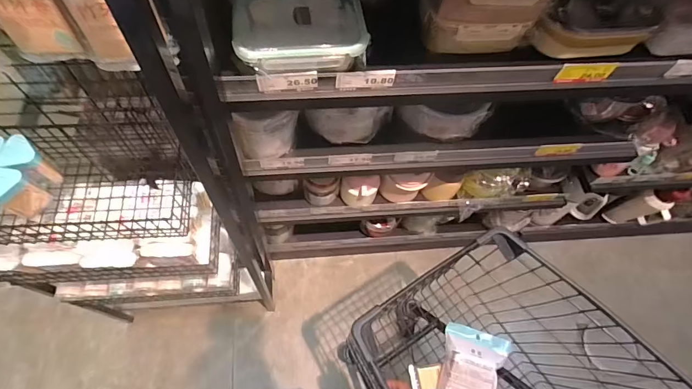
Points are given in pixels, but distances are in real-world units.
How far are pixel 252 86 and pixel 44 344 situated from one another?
3.868ft

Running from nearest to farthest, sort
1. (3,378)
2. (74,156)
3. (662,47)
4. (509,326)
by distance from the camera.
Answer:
(74,156), (662,47), (509,326), (3,378)

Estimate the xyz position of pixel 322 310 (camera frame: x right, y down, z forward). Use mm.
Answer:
(-83, 394, 1343)

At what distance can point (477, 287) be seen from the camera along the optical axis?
915 mm

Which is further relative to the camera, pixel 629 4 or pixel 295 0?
pixel 629 4

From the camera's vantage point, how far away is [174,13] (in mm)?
570

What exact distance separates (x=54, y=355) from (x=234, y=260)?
2.415 feet

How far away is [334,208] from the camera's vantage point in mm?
1048

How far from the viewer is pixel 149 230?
0.56 m

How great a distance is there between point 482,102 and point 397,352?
580mm

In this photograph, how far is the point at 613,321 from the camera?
65.7 cm

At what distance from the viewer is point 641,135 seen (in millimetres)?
852

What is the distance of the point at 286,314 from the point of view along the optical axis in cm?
131.8

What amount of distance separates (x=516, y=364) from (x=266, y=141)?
76.3cm

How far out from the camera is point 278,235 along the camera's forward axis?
1254 mm

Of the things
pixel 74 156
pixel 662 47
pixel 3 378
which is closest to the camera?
pixel 74 156

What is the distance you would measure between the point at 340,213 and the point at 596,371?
626 mm

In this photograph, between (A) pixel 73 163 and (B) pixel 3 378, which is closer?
(A) pixel 73 163

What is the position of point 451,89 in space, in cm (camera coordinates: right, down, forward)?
(17.5, -17.8, 66.6)

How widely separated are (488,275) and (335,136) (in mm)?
439

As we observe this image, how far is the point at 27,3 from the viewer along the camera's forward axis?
346 millimetres

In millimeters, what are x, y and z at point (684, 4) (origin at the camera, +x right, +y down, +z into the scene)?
(553, -313, 666)

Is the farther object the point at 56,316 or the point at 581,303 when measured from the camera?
the point at 56,316
